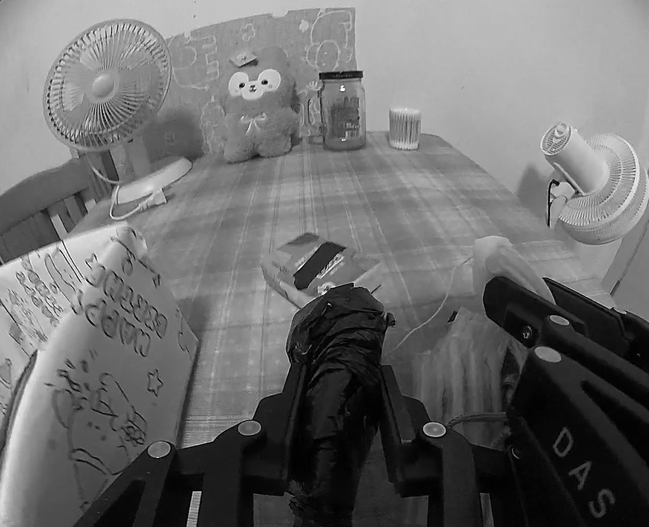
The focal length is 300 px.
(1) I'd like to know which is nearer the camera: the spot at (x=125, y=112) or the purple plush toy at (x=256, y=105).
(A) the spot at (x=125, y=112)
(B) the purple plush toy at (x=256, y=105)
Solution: A
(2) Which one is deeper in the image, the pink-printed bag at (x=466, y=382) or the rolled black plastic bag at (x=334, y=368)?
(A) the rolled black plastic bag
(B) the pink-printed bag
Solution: B
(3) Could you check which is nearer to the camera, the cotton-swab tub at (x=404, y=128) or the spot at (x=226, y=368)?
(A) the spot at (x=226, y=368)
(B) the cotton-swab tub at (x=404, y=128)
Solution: A
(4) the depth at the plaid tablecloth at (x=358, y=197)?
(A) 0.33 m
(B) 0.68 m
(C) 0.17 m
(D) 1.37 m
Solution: A
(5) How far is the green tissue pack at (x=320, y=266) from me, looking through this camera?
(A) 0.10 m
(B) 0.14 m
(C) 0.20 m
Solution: C
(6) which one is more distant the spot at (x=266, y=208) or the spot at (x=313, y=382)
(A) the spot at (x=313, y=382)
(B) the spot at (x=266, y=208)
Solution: B
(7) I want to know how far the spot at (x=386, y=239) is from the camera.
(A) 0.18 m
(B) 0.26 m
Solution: B
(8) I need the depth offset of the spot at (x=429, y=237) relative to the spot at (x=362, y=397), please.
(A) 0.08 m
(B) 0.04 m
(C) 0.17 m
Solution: C
